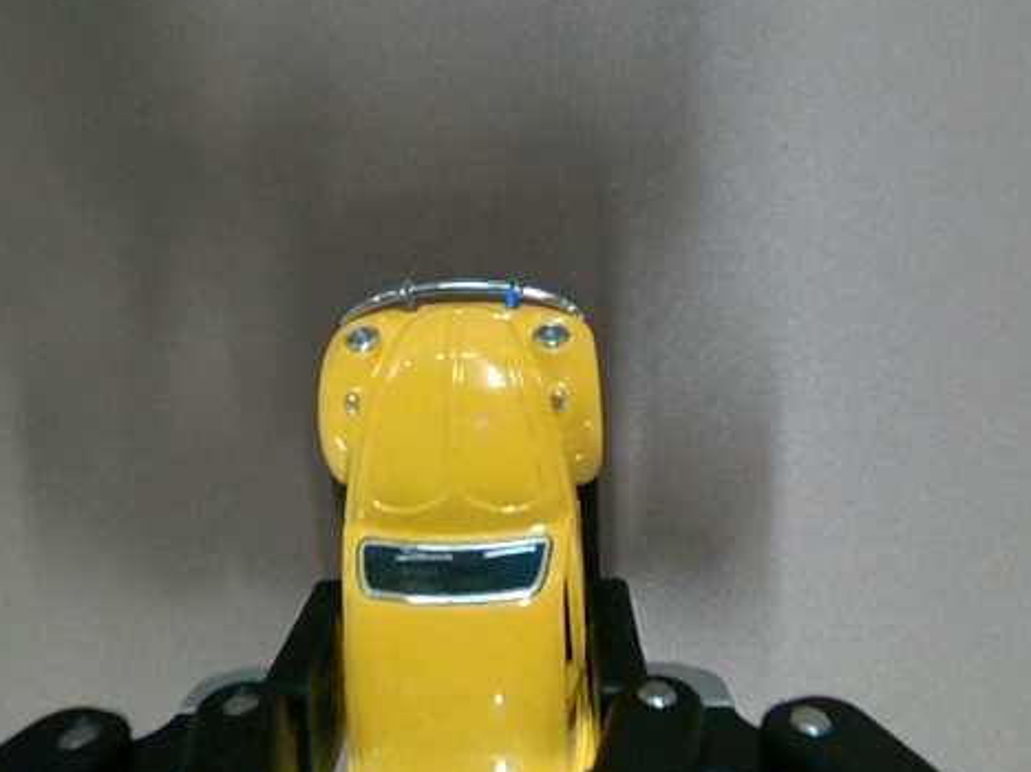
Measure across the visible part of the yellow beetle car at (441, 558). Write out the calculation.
Physical size ≈ 3.6 cm
Endpoints: (343, 558), (583, 558)
Size in pixels = 583 − 343 = 240 px
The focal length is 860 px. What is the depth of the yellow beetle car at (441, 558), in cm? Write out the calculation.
Depth = focal length × physical size ÷ size in pixels = 860 × 3.6 ÷ 240 = 12.9 cm
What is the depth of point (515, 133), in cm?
15.1
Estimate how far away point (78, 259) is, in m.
0.15
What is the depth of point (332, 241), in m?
0.15
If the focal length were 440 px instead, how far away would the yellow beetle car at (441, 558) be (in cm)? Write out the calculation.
Depth = focal length × physical size ÷ size in pixels = 440 × 3.6 ÷ 240 = 6.6 cm
